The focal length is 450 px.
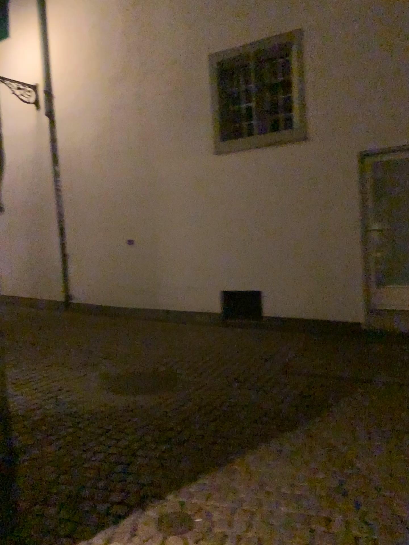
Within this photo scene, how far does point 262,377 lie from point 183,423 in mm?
1226

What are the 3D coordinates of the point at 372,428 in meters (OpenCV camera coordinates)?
(1.22, 1.16, 3.26)

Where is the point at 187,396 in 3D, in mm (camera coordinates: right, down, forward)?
(-143, 1146, 4012)

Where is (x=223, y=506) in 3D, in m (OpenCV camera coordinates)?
(0.11, 1.27, 2.39)

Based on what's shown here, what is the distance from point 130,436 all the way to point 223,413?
785 mm

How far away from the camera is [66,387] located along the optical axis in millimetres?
4180

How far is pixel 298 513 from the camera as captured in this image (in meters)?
2.33

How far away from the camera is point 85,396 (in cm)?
399

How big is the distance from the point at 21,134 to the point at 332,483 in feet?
8.99

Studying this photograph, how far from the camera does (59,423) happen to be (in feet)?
11.3

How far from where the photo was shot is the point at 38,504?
244 cm

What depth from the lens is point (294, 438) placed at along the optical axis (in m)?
3.15

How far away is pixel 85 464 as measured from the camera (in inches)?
112

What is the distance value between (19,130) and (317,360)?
3516 mm

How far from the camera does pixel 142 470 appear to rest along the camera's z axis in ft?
9.09

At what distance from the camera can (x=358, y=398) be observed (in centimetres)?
376
